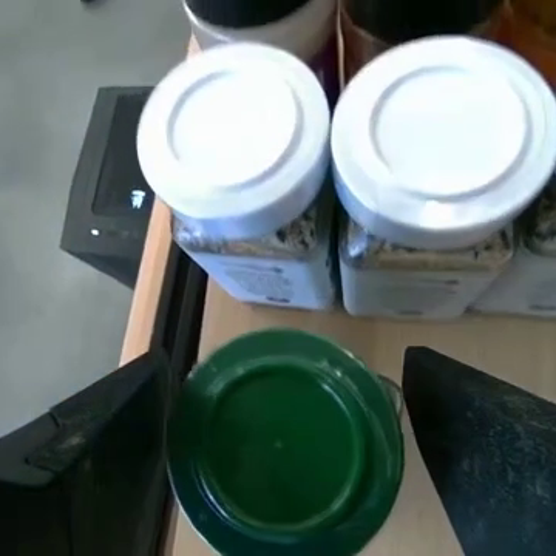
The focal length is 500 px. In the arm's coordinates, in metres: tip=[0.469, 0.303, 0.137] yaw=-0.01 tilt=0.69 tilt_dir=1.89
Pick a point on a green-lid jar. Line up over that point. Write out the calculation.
Green-lid jar: at (280, 434)
Spot straight below the gripper: (290, 369)
Gap right in the picture ~ 0.001 m
Gap up in the picture ~ -0.014 m
Picture right, in the arm's axes = (cos(yaw), sin(yaw)) = (cos(-0.01), sin(-0.01)) = (1.000, -0.010)
Picture up, in the arm's axes = (-sin(yaw), cos(yaw)) = (0.010, 1.000)
Move = gap right * picture right + gap up * picture up = 0.001 * (1.000, -0.010) + (-0.014) * (0.010, 1.000) = (0.001, -0.014) m
Target = tip + move = (0.469, 0.303) + (0.001, -0.014) = (0.470, 0.289) m
Length of the move = sqrt(0.001**2 + (-0.014)**2) = 0.014 m
Lined up already (within 0.02 m)? 0.014 < 0.02, so yes
